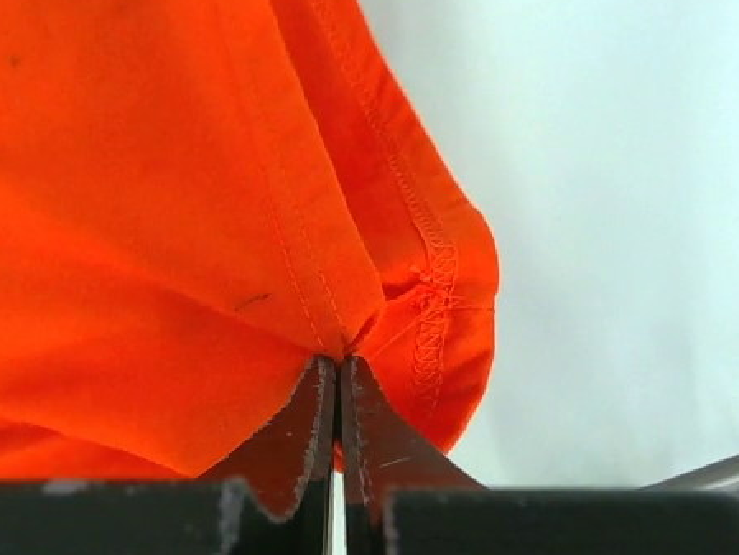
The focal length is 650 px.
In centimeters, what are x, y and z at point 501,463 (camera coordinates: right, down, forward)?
(6.4, 9.1, 32.0)

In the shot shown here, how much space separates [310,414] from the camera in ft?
0.35

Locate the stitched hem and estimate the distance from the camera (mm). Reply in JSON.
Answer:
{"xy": [354, 293], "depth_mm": 204}

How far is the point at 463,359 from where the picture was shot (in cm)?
21.1

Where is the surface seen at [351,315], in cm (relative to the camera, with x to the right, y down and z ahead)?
(-0.6, 1.1, 20.3)

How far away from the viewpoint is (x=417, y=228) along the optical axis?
0.691ft

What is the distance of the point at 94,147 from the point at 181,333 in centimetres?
6.9

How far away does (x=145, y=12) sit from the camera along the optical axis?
208mm

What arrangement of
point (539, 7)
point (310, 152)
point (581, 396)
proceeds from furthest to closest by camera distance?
point (581, 396), point (539, 7), point (310, 152)

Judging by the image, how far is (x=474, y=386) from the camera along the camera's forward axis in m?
0.21

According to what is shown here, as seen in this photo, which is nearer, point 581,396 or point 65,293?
point 65,293

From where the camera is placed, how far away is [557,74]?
0.26 metres

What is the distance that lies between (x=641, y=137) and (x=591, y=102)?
28 mm

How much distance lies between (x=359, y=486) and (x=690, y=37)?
0.819ft

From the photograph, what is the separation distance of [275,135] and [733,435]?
0.914ft

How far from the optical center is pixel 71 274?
0.709 ft

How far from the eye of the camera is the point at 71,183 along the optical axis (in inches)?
8.38

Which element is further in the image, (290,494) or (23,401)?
(23,401)
